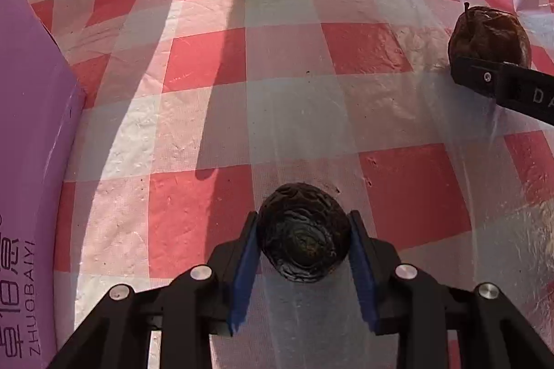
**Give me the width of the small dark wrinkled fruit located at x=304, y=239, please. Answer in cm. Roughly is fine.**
4 centimetres

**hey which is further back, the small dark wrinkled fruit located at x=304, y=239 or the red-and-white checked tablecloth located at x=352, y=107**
the red-and-white checked tablecloth

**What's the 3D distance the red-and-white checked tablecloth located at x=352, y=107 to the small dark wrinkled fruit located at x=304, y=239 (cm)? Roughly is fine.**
9 centimetres

